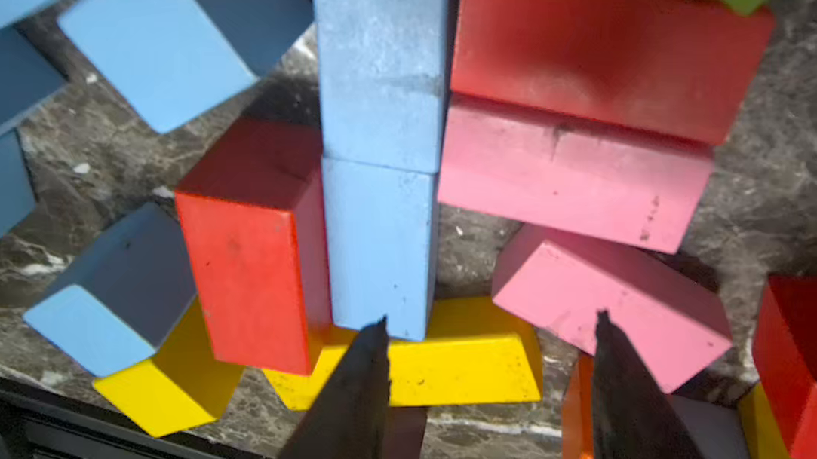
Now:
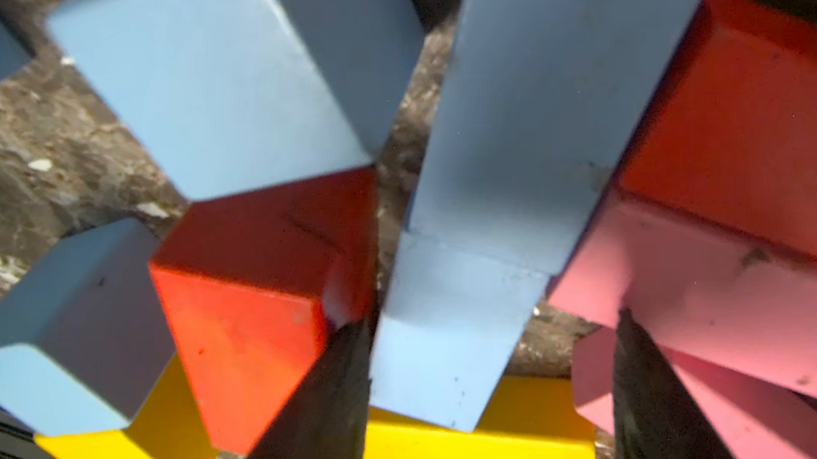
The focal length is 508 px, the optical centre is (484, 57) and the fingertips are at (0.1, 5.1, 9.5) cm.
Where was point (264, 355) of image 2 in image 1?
[254, 262]
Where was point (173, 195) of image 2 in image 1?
[176, 177]
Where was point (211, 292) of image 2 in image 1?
[215, 209]
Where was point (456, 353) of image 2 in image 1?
[387, 259]
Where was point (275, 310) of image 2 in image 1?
[261, 221]
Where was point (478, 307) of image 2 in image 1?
[390, 213]
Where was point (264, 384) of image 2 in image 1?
[255, 289]
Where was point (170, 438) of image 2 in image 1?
[195, 372]
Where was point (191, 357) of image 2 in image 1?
[201, 270]
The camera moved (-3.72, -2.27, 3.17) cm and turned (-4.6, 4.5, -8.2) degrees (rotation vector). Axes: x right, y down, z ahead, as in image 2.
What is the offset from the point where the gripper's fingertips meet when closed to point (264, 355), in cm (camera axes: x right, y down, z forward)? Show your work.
Match in image 1: (254, 262)
Lens distortion: small
Without the rotation = (254, 262) rotated by (4.6, -4.5, 8.2) degrees = (186, 186)
Disparity in y = 186 − 355 = -169 px
Pixels from centre = 186 − 57 = 129 px
Depth = (focal length × move down − pixels from centre × move ahead) ÷ disparity = (508 × (-2.27) − 129 × 3.17) ÷ (-169) = (-1153.16 − 408.93) ÷ (-169) = -1562.09 ÷ (-169) = 9.2 cm
Right of the camera ≈ -4.0 cm
Down from the camera ≈ 5.0 cm
Offset = (right, down, depth) − fingertips = (-4.0, 5.0, 9.2) − (0.1, 5.1, 9.5) = (-4.1, -0.1, -0.3) cm
Between the fingers? maybe
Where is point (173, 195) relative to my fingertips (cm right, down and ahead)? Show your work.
Match in image 1: (176, 177)
Lens distortion: small
Without the rotation = (176, 177) rotated by (4.6, -4.5, 8.2) degrees = (111, 90)
Disparity in y = 90 − 195 = -105 px
Pixels from centre = 90 − 57 = 33 px
Depth = (focal length × move down − pixels from centre × move ahead) ÷ disparity = (508 × (-2.27) − 33 × 3.17) ÷ (-105) = (-1153.16 − 104.61) ÷ (-105) = -1257.77 ÷ (-105) = 12.0 cm
Right of the camera ≈ -7.4 cm
Down from the camera ≈ 3.0 cm
Offset = (right, down, depth) − fingertips = (-7.4, 3.0, 12.0) − (0.1, 5.1, 9.5) = (-7.5, -2.1, 2.5) cm
Between the fingers? no
